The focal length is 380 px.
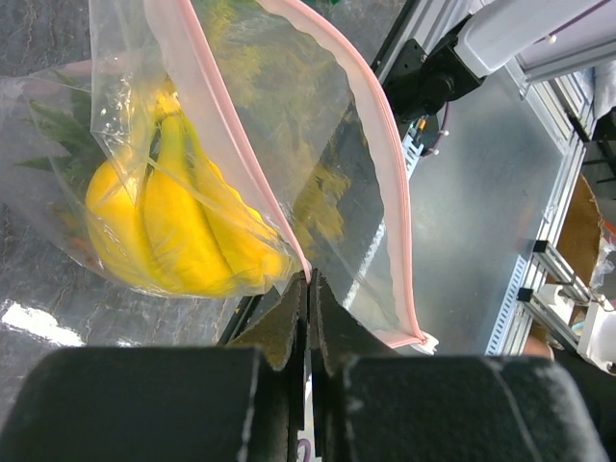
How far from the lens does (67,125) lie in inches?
13.36

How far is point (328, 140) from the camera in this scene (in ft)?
1.68

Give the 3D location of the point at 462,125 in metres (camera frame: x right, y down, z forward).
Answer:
(0.258, -0.186, 0.652)

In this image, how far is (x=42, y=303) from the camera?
33.5cm

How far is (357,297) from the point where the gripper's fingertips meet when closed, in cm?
39.8

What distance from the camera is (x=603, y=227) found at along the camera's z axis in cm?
116.7

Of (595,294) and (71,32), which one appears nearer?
(71,32)

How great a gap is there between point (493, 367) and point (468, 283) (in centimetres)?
69.4

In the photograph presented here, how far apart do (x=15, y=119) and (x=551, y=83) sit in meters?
0.94

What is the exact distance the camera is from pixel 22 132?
325 millimetres

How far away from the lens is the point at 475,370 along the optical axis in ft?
0.11

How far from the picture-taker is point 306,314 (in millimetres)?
107

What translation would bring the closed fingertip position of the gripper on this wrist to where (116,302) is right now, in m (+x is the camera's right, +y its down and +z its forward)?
(-0.191, 0.050, 0.218)

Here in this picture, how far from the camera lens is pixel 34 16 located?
1.075ft

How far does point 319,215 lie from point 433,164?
22.8 cm

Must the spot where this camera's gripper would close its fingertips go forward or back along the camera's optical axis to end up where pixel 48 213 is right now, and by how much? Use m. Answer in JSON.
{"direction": "forward", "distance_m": 0.184}

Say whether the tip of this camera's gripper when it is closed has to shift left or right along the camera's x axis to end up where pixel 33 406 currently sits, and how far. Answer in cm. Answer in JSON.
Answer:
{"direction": "left", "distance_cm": 2.1}

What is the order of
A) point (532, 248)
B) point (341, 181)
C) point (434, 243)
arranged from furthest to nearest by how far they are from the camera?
point (532, 248), point (434, 243), point (341, 181)

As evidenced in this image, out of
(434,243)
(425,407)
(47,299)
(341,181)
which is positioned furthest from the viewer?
(434,243)

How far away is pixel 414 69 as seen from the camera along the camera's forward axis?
22.22 inches

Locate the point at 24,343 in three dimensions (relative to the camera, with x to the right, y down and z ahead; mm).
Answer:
(-255, 97, 329)

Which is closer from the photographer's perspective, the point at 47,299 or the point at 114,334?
the point at 47,299

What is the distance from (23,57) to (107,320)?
24.7 cm

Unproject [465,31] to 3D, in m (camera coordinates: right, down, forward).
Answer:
(0.166, -0.221, 0.410)

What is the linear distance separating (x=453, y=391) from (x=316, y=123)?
19.64 inches

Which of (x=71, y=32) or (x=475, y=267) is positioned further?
(x=475, y=267)

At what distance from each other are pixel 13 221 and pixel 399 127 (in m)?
0.48
